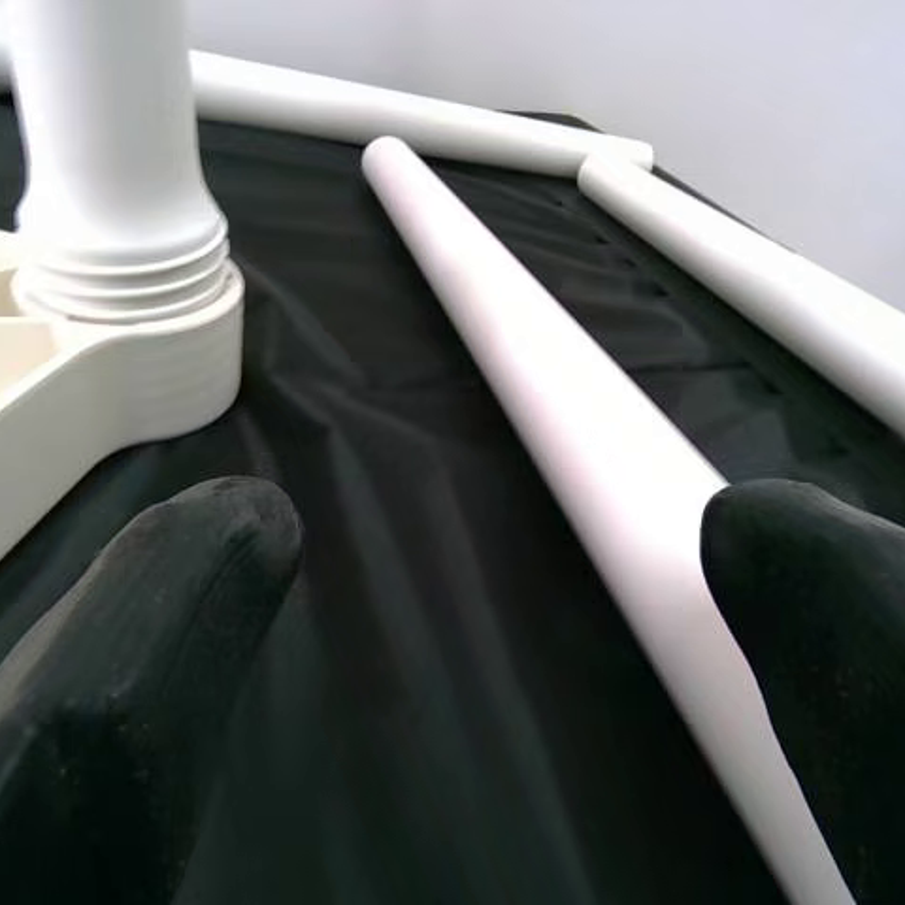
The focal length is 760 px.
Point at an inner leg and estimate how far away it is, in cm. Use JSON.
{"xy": [555, 434], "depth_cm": 19.6}
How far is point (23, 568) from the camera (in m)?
0.171
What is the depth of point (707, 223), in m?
0.393
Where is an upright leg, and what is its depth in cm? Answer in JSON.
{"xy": [121, 208], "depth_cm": 18.4}
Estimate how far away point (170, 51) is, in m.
0.177
